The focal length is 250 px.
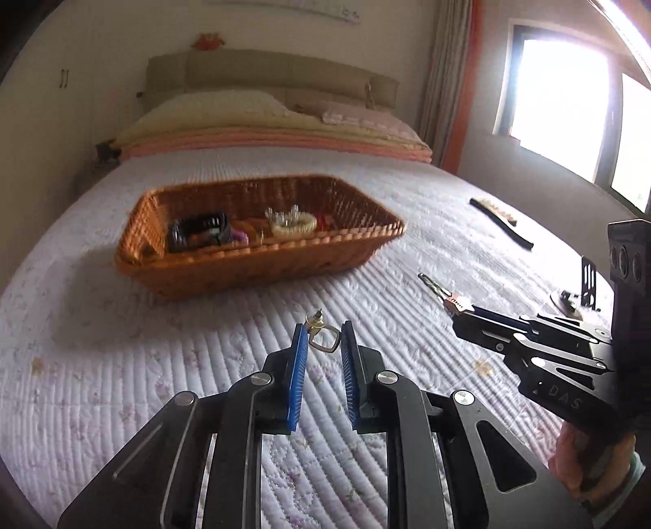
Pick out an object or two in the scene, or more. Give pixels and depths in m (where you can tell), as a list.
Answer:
- gold earring (321, 338)
- basket (260, 240)
- quilt (203, 366): 0.159 m

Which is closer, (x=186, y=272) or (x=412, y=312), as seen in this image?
(x=186, y=272)

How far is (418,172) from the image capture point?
1042mm

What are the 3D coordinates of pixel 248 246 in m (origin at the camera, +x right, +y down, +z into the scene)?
(-0.058, -0.017, 0.183)

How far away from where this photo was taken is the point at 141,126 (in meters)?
0.723

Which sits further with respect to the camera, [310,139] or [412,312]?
[310,139]

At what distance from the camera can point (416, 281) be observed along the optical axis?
292 mm

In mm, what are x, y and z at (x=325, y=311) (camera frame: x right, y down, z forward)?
(0, 38, 228)

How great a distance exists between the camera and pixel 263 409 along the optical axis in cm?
6.7

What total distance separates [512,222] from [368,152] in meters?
0.862

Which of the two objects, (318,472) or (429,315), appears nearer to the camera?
(318,472)

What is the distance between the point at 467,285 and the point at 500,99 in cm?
204.1

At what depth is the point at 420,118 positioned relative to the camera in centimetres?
196.3

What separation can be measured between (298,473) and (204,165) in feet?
2.487

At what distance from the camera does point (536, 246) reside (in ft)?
1.772

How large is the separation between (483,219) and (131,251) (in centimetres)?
76.9

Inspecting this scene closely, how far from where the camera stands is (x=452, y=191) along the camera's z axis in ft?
2.752

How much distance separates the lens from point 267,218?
1.099 feet
